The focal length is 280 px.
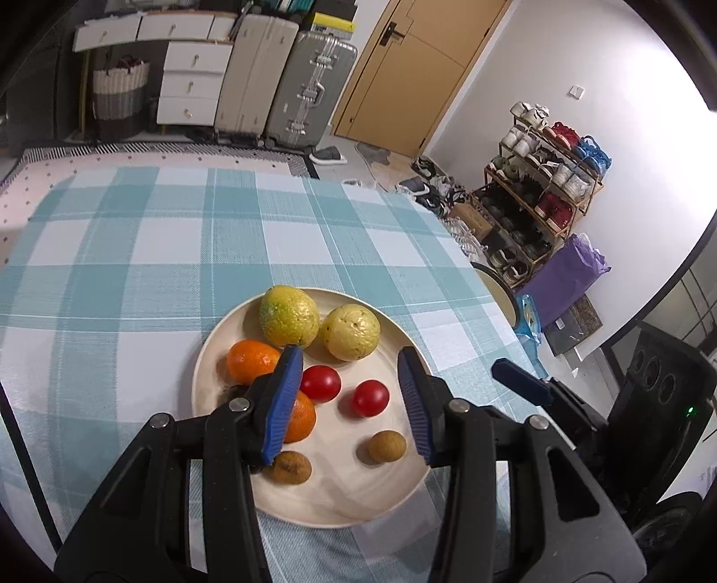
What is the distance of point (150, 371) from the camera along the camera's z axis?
178 millimetres

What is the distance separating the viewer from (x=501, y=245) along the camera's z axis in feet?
5.543

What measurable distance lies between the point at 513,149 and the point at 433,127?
50.85 inches

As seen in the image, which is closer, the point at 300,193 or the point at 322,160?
the point at 300,193

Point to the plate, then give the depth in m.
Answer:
(211, 359), 0.195 m

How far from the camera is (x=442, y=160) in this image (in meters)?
2.513

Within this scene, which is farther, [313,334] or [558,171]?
[558,171]

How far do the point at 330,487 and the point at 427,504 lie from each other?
100 millimetres

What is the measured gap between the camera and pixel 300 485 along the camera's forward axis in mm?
173

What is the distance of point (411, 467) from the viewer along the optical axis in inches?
7.73

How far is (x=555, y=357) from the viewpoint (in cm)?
139.3

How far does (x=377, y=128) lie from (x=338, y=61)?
3.888 feet

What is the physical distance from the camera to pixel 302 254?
1.153 ft

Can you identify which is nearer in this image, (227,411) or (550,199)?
(227,411)

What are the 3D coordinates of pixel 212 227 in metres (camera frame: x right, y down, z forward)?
(-0.175, -0.068, 0.311)

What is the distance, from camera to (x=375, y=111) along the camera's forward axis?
2173 mm

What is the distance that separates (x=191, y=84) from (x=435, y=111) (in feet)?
7.426

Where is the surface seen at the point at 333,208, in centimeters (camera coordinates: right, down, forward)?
(-3.1, -12.2, 44.7)
